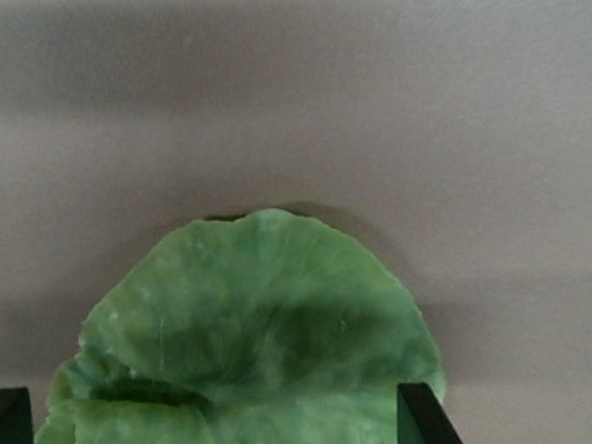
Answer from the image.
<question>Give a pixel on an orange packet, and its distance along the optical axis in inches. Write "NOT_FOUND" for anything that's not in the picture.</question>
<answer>NOT_FOUND</answer>
<question>Any wrinkled green lettuce leaf in view? Write 1 for yes and 0 for no.</question>
<answer>1</answer>
